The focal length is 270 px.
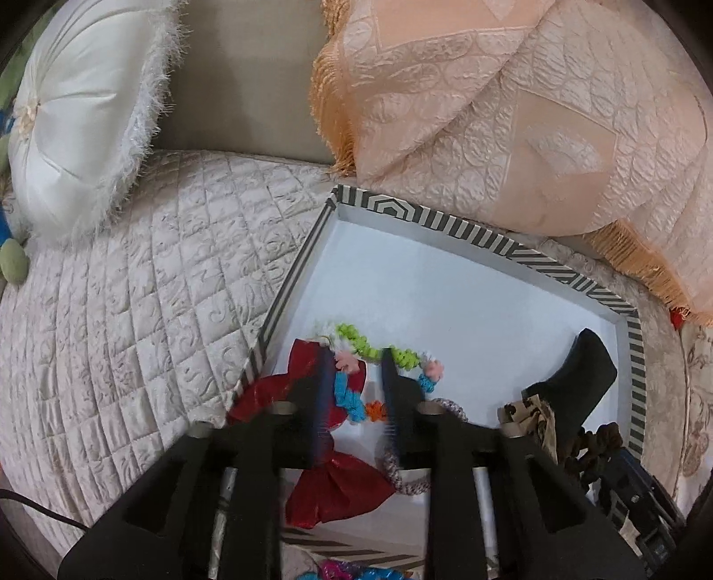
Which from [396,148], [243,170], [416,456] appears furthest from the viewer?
[243,170]

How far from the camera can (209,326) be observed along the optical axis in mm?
178

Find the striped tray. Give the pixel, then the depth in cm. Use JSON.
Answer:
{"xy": [486, 239], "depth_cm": 19.2}

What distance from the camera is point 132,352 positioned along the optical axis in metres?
0.16

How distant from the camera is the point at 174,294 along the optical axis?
7.40 inches

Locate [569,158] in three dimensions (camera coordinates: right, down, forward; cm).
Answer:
(18.4, -11.4, 15.8)

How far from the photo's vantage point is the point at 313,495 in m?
0.11

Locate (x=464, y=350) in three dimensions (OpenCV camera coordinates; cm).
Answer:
(7.8, 4.0, 17.8)

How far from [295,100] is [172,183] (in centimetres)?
16.7

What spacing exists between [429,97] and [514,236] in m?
0.16

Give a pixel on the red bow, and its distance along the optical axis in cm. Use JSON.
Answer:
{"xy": [343, 486], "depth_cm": 12.2}

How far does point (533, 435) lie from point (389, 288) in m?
0.14

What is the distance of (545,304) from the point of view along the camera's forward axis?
0.658 ft

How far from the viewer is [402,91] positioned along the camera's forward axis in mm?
167

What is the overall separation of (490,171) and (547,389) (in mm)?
183

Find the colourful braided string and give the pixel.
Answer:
(357,397)

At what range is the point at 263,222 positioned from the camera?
0.23 metres

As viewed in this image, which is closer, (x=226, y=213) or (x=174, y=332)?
(x=174, y=332)

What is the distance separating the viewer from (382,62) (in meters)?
0.14

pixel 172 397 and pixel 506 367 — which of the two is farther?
pixel 506 367
